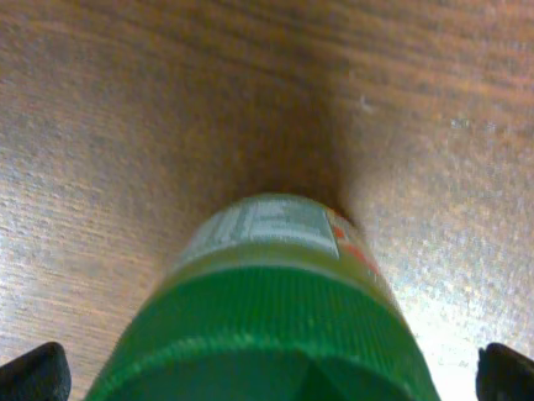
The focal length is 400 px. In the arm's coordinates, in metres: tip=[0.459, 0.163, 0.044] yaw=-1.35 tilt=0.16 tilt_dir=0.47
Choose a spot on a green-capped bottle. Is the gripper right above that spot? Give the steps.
Green-capped bottle: pixel (264, 307)
Where the gripper would land: (272, 278)
Gap right in the image ~ 0.001 m
Gap up in the image ~ 0.027 m (as if seen from straight overhead; perspective puts the point's pixel below the landing spot)
Image right, in the arm's axes = (cos(yaw), sin(yaw)) = (cos(-1.35), sin(-1.35)) = (0.219, -0.976)
Image up, in the arm's axes = (-sin(yaw), cos(yaw)) = (0.976, 0.219)
Move = gap right * image right + gap up * image up = 0.001 * (0.219, -0.976) + 0.027 * (0.976, 0.219) = (0.027, 0.005) m
Goal = tip + move = (0.459, 0.163) + (0.027, 0.005) = (0.486, 0.168) m
Length of the move = sqrt(0.027**2 + 0.005**2) = 0.027 m
Lined up (within 0.02 m)? 0.027 >= 0.02, so no
